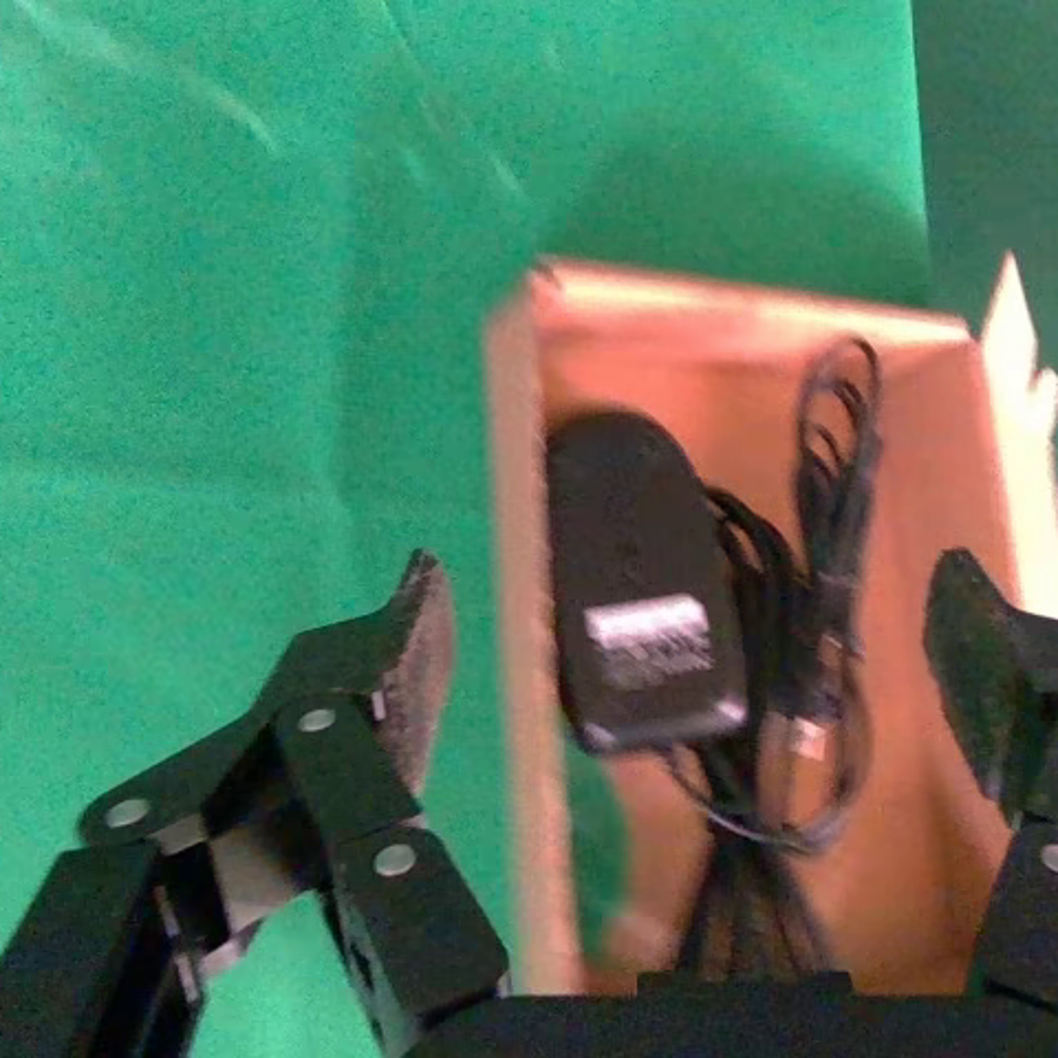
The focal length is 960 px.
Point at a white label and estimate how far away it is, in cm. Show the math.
Location: (651, 624)
Opposite edges: (600, 651), (709, 633)
Span in pixels = sqrt((709 - 600)^2 + (651 - 633)^2) = 110 px
Actual span: about 3.7 cm
Distance = focal length * actual span / span in pixels = 960 * 3.7 / 110 = 32.3 cm
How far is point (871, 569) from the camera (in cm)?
38.3
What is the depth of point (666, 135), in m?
0.393
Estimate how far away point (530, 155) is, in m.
0.361
